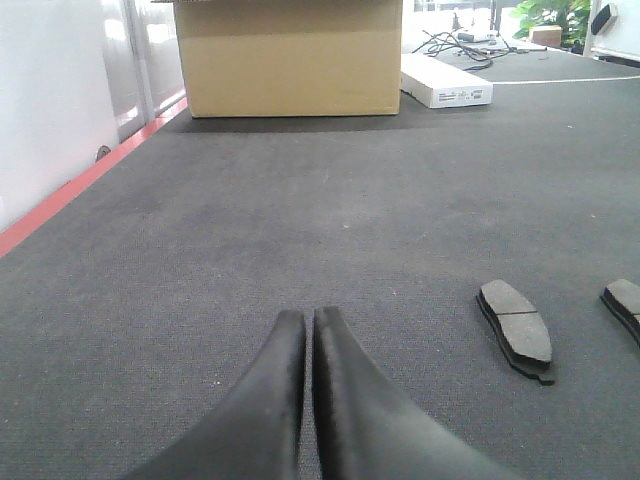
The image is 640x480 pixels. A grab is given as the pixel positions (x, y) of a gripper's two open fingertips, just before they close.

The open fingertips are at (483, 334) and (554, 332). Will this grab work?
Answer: Yes

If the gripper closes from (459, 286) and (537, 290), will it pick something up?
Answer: No

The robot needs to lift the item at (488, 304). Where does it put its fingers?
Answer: [[478, 327], [552, 326]]

